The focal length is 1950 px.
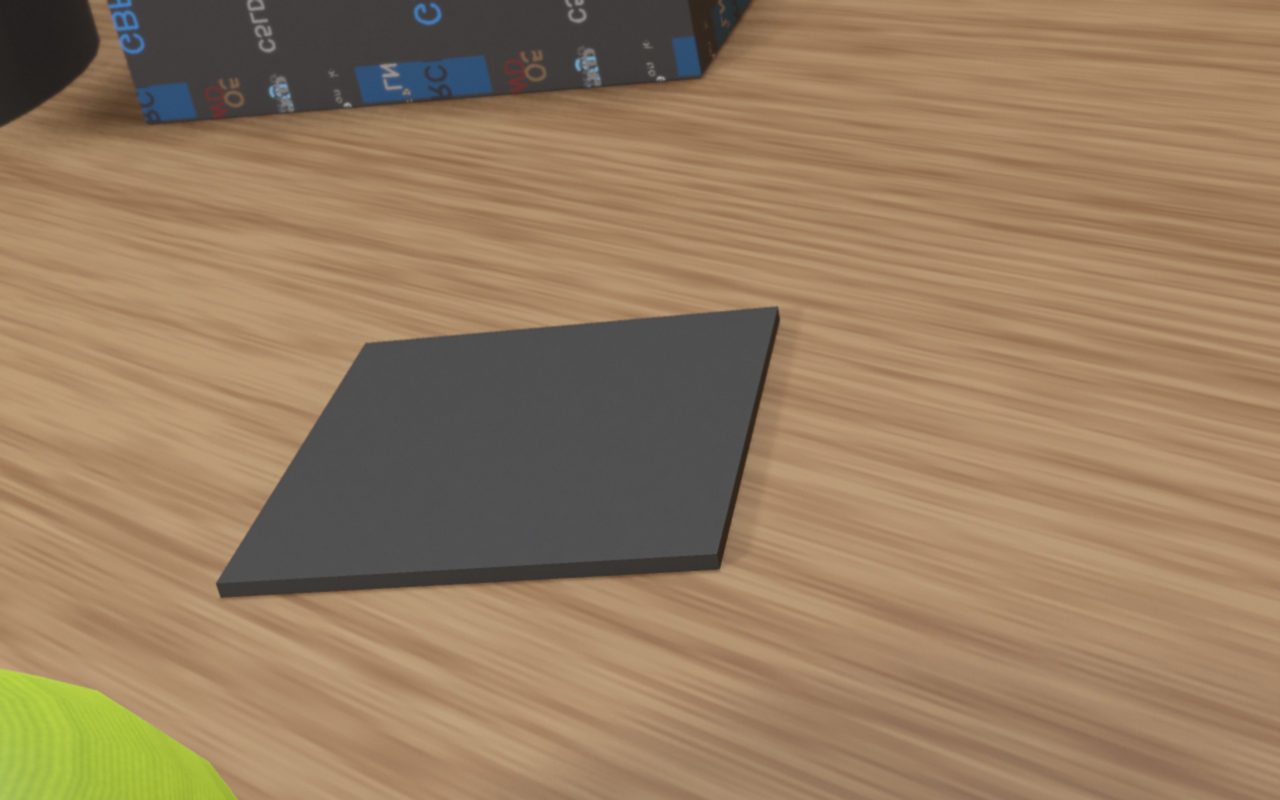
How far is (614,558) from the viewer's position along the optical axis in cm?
30.9

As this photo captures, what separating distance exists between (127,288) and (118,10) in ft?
0.411

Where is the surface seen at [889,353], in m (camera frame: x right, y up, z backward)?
(0.046, 0.009, -0.358)

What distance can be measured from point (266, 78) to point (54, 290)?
0.109 meters

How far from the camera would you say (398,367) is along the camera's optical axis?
38.4 cm

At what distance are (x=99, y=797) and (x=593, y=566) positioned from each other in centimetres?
14.2

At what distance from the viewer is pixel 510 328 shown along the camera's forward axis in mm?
397

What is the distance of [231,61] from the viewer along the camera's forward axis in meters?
0.544

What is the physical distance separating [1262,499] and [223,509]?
17.9 centimetres

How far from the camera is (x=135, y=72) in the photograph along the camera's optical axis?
55.5 centimetres

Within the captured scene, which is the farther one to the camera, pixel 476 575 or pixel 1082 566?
pixel 476 575

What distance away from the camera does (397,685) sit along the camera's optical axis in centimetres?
29.4

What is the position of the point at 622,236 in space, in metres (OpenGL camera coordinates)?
(-0.004, 0.036, -0.428)

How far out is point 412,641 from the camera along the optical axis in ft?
0.997

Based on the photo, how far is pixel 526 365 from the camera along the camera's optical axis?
374 millimetres

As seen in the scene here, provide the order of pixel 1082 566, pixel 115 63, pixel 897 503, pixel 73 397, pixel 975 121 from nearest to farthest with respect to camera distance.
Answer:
pixel 1082 566
pixel 897 503
pixel 73 397
pixel 975 121
pixel 115 63

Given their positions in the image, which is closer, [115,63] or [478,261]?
[478,261]
